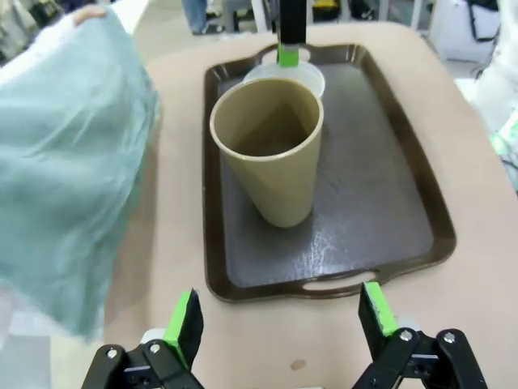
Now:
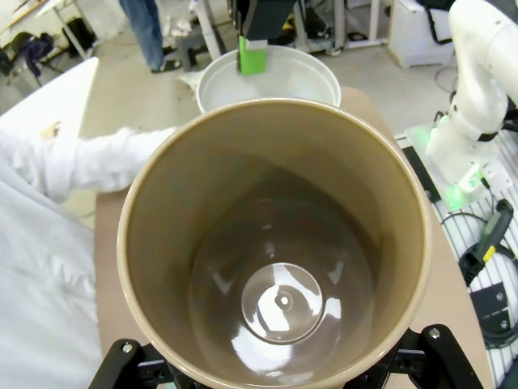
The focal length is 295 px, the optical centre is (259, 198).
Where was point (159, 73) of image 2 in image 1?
[200, 35]
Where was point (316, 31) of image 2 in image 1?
[360, 11]
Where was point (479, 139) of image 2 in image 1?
out of view
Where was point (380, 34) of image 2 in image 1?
[421, 26]
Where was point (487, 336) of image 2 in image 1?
out of view
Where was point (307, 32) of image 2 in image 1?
[352, 11]
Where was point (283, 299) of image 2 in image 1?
out of view
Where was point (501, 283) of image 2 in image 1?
out of view
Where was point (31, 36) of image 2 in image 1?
out of view
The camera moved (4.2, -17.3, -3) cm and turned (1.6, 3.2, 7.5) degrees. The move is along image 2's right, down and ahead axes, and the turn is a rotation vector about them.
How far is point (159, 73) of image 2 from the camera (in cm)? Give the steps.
Match in image 1: (200, 35)
Lens distortion: too large to triangulate
Depth ≈ 212.6 cm
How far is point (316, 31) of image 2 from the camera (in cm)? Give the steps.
Match in image 1: (360, 11)
Lens distortion: too large to triangulate
Depth ≈ 174.3 cm
